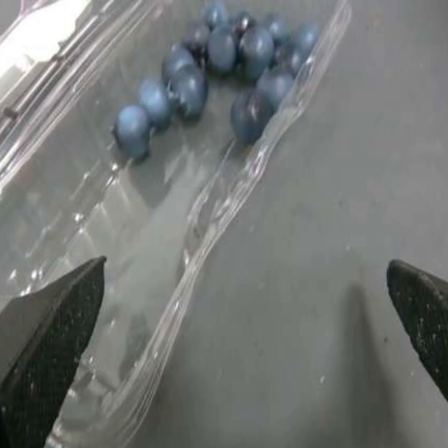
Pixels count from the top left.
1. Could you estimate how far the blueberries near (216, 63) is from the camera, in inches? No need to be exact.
Roughly 7in.
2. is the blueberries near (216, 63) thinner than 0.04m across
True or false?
true
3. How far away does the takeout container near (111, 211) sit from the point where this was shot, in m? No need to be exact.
It's roughly 0.17m from the lens.
